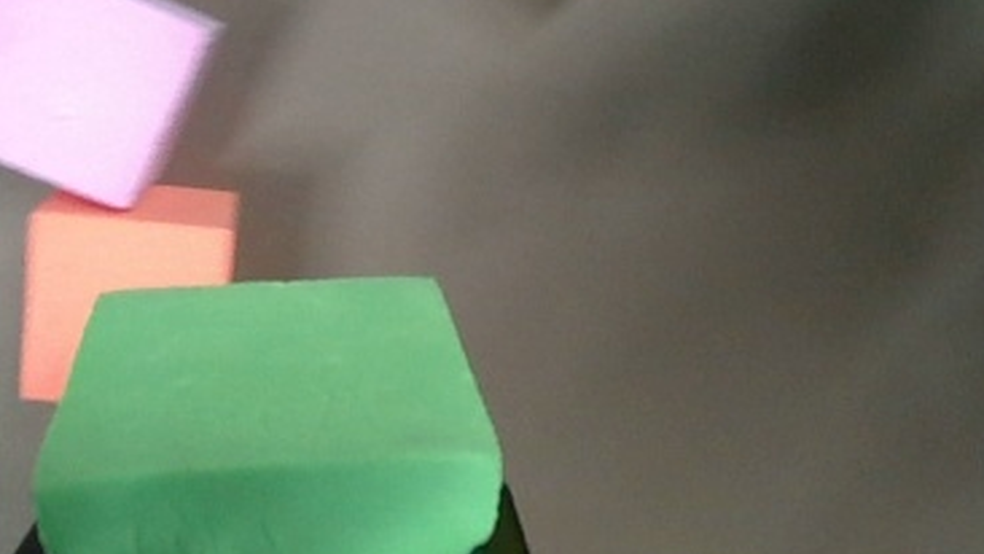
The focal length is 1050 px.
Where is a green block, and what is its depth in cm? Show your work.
Location: (272, 461)
Edges: (44, 541), (482, 541)
Size in the image = 482 − 44 = 438 px
Actual size ≈ 5.4 cm
Distance from the camera = focal length × actual size / size in the image = 1050 × 5.4 / 438 = 12.9 cm
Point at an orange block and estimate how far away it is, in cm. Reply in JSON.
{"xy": [170, 240], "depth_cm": 31.2}
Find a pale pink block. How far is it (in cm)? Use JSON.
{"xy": [76, 71], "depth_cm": 30.4}
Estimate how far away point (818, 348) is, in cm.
39.6
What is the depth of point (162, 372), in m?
0.151
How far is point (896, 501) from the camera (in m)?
0.409
